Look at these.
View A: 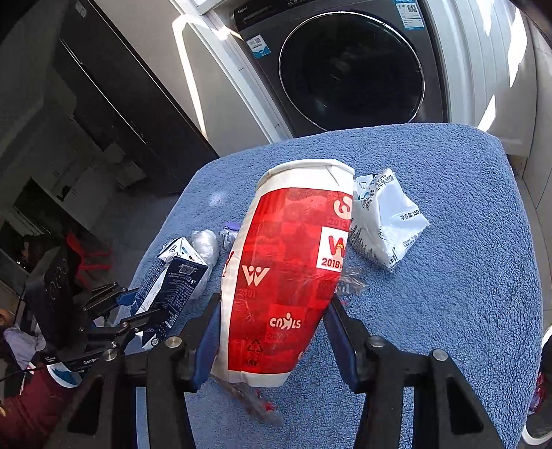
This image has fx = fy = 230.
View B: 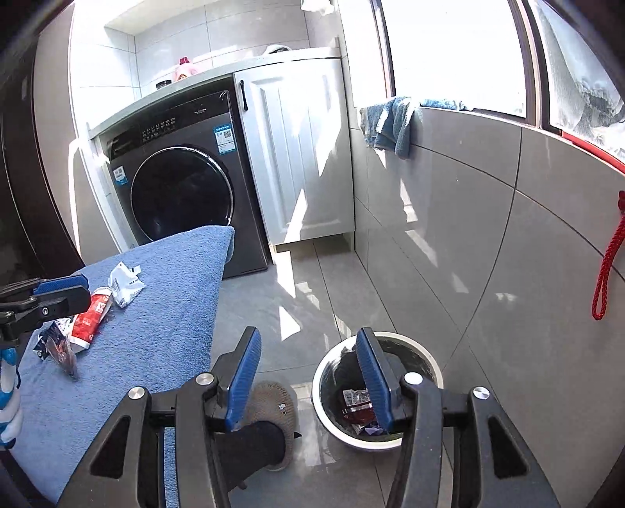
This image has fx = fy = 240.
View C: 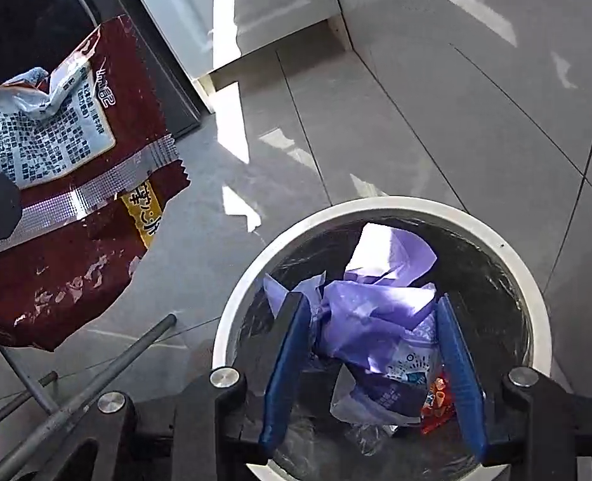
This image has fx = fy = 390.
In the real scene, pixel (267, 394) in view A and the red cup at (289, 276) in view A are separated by 13.2 centimeters, point to point.
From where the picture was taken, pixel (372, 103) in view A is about 61.8 centimeters away.
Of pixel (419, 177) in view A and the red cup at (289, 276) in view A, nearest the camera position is the red cup at (289, 276) in view A.
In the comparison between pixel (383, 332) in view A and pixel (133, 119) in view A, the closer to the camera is pixel (383, 332) in view A.
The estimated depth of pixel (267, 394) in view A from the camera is 15.3 centimeters.
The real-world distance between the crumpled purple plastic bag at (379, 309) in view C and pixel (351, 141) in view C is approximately 67.8 centimeters.
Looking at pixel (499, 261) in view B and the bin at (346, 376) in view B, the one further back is the bin at (346, 376) in view B.
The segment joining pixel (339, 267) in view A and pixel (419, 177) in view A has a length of 18.6 centimeters.
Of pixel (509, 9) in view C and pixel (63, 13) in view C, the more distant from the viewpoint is pixel (63, 13) in view C.
